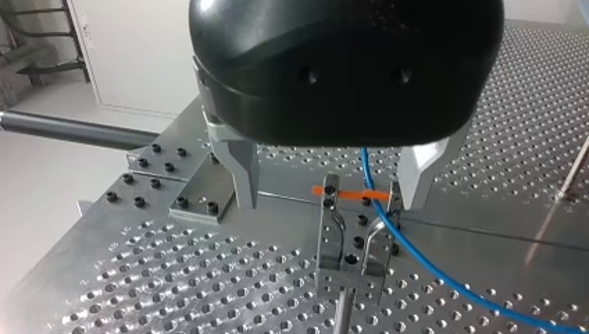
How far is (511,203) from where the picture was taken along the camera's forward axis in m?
0.42

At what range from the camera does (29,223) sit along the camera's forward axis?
54.60 inches

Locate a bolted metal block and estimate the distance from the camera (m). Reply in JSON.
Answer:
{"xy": [197, 194], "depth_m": 0.414}

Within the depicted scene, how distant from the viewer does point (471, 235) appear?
387 mm

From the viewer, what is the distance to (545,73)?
2.273 ft

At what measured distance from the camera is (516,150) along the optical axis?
502 millimetres

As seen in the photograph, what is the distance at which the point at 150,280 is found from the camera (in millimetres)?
336

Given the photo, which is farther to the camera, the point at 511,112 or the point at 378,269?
the point at 511,112

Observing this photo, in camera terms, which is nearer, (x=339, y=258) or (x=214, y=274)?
(x=339, y=258)

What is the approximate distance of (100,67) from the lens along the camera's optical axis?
180.3 cm

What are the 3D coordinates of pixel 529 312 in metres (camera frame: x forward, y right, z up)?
(0.321, 0.175, -0.100)

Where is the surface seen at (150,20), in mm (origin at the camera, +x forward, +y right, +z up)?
(1618, -567, 610)

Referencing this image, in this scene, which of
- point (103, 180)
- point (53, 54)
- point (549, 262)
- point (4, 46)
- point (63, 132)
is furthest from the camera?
point (53, 54)

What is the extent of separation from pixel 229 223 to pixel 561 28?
0.87m

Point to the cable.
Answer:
[396,235]

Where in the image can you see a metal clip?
(350, 241)

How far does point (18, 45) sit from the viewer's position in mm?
1996

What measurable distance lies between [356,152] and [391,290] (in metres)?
0.20

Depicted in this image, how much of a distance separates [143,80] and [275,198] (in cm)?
158.0

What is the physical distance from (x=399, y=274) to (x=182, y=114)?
34.9 centimetres
